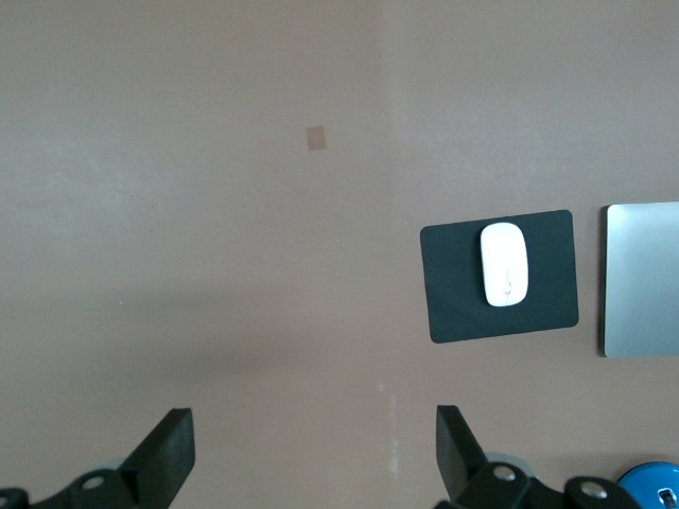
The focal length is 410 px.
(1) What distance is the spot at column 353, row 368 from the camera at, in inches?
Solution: 22.4 inches
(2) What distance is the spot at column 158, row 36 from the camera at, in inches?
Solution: 20.2 inches
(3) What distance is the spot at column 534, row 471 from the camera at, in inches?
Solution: 23.2 inches
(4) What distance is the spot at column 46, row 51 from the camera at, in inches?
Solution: 20.3 inches
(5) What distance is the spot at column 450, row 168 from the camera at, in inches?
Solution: 21.1 inches
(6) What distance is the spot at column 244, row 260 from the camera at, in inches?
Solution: 21.6 inches
